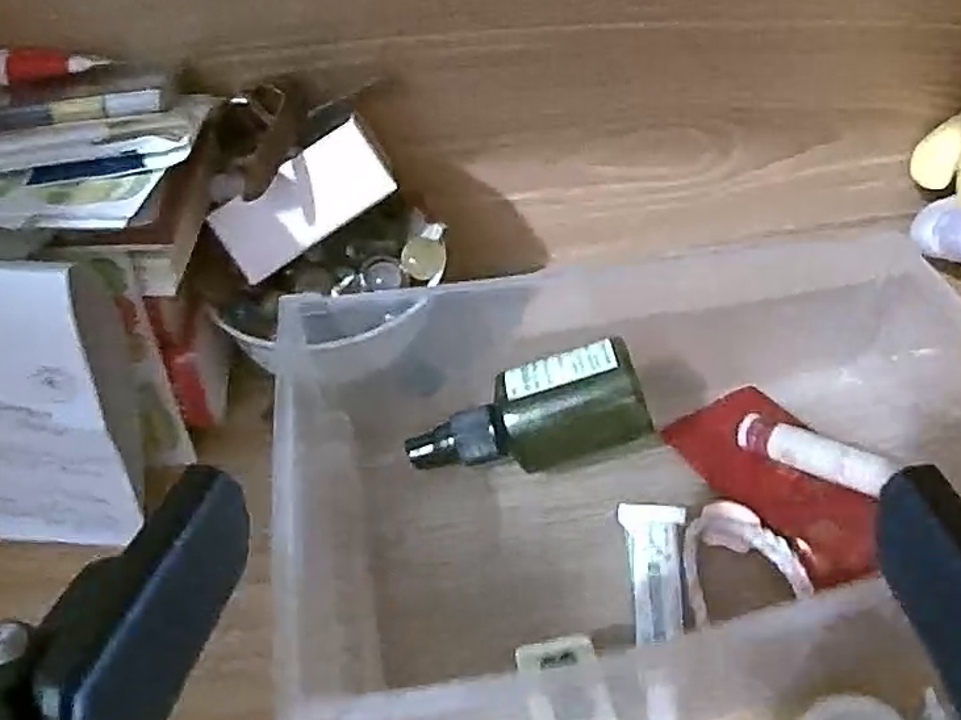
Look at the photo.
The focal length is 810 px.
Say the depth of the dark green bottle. 294 mm
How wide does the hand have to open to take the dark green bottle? 42 mm
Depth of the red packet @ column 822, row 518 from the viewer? 283 mm
